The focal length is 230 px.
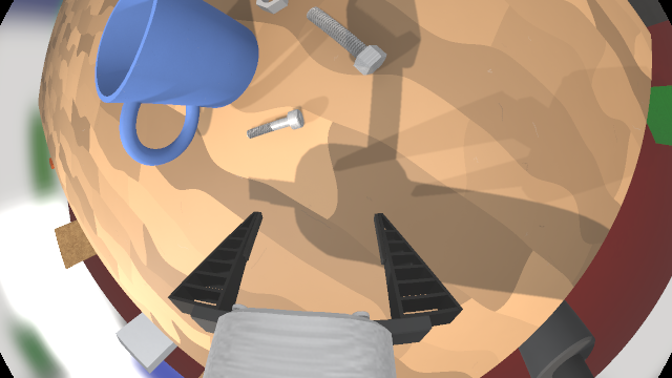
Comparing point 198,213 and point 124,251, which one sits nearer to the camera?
point 198,213

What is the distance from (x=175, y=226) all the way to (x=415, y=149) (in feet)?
0.70

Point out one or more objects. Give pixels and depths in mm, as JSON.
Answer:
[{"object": "mug", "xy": [171, 65], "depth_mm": 75}, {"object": "bolt", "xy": [292, 121], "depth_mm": 126}]

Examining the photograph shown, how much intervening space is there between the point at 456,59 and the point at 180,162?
0.22 metres

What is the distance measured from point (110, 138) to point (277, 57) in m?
0.25

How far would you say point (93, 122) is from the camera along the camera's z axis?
19.8cm

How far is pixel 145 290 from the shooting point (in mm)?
238

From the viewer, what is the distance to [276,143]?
14.3 centimetres

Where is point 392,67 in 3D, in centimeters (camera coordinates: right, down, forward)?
(3.2, -7.0, 11.8)

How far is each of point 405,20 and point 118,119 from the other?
308mm

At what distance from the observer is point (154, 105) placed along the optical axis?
161 millimetres

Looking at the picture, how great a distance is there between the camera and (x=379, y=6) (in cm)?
11.0

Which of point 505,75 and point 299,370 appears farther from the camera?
point 505,75

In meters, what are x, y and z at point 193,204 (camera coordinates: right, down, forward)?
(-0.120, 0.013, 0.171)

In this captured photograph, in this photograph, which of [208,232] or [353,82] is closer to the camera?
[353,82]

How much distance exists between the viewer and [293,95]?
134 mm

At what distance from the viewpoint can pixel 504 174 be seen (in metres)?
0.12

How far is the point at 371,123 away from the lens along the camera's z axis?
5.05 inches
